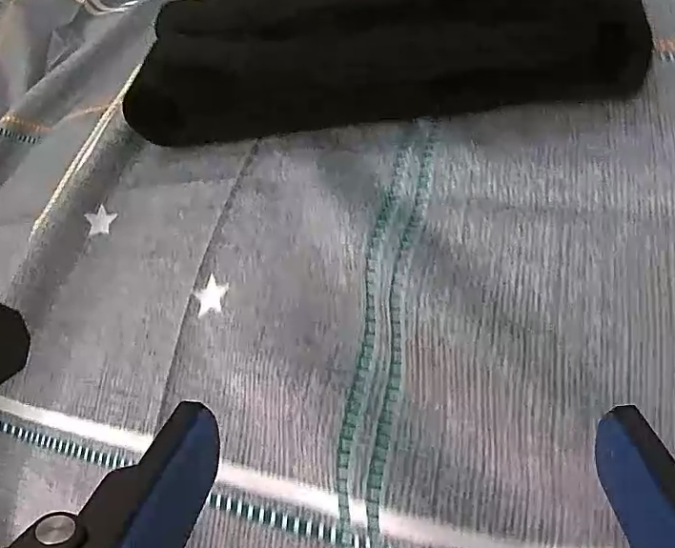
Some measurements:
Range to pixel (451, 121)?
About 21.4 cm.
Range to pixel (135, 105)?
About 25.0 cm.
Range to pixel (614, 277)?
About 16.1 cm.
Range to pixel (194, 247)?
About 22.8 cm.
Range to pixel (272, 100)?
About 22.4 cm.
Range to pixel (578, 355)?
About 15.3 cm.
